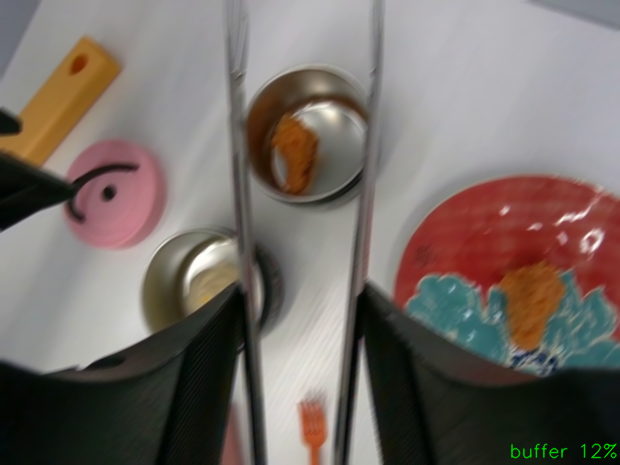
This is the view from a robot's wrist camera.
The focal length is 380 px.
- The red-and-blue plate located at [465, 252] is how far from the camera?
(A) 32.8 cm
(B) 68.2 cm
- (A) 32.8 cm
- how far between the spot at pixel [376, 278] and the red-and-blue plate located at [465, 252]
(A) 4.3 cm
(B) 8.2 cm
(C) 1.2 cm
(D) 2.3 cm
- (B) 8.2 cm
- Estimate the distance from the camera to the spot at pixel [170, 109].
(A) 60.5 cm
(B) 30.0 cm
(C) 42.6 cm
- (C) 42.6 cm
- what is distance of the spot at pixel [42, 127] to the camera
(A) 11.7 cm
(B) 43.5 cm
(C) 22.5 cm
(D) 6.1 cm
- (B) 43.5 cm
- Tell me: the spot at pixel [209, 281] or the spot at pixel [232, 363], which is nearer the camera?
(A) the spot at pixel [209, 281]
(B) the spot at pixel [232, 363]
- (B) the spot at pixel [232, 363]
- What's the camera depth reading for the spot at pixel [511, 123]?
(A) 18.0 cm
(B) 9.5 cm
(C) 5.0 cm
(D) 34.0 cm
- (D) 34.0 cm
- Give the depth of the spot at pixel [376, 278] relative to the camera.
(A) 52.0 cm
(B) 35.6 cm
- (B) 35.6 cm
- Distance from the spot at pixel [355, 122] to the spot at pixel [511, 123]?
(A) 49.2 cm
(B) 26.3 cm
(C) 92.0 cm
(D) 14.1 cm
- (D) 14.1 cm
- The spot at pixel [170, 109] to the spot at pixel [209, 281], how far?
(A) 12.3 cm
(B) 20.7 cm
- (B) 20.7 cm
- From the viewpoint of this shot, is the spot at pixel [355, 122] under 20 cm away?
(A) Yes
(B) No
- (B) No
